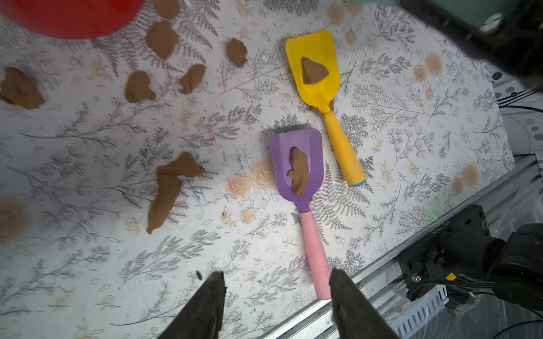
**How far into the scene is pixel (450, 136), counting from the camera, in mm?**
I'd estimate 353 mm.

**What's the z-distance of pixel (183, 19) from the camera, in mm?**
233 mm from the camera.

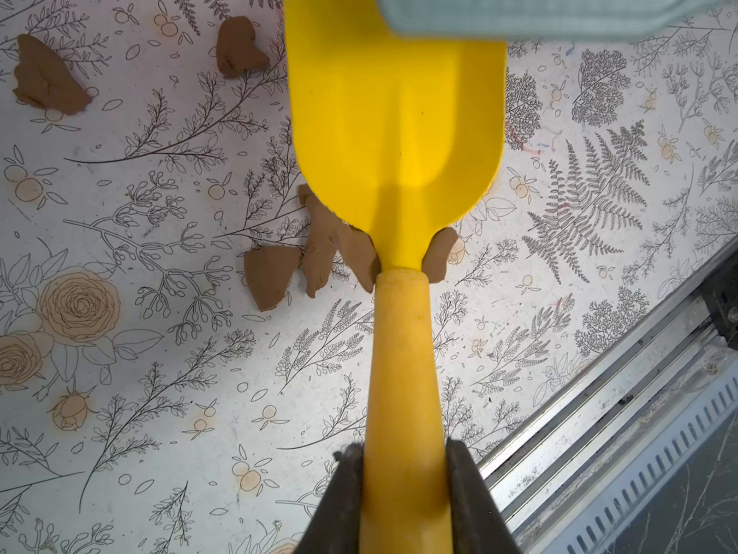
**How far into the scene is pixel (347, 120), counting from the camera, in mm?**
I'd estimate 106 mm.

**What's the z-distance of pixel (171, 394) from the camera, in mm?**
205 mm from the camera.

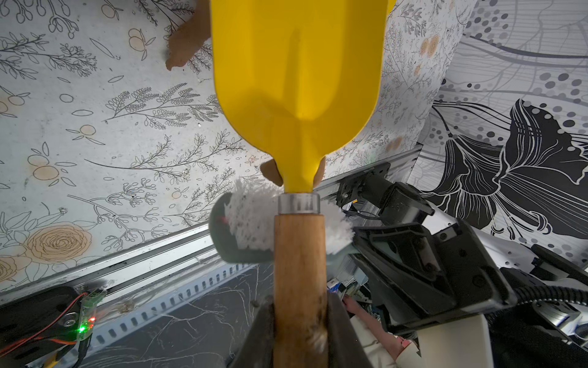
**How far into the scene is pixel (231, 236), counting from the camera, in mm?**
I'd estimate 88 mm.

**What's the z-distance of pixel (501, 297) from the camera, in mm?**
136 mm from the camera.

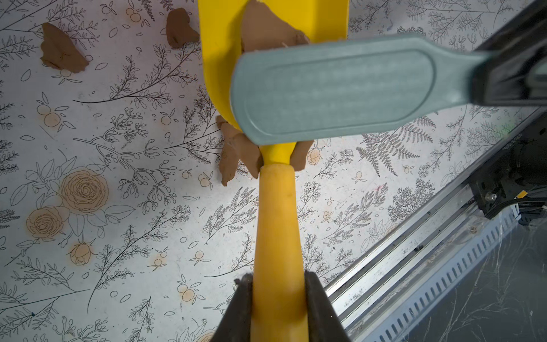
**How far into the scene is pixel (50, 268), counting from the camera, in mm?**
I'd estimate 179 mm.

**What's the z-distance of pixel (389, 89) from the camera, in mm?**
76 mm from the camera.

